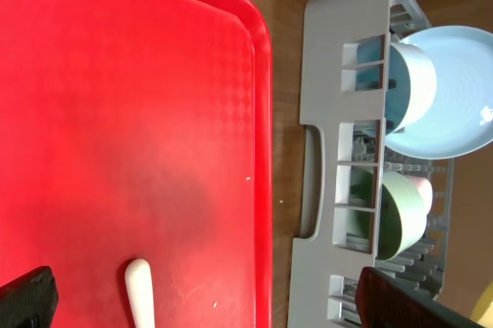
EE-frame vertical error the red tray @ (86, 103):
up by 21 millimetres
the red tray L/R of the jaws:
left
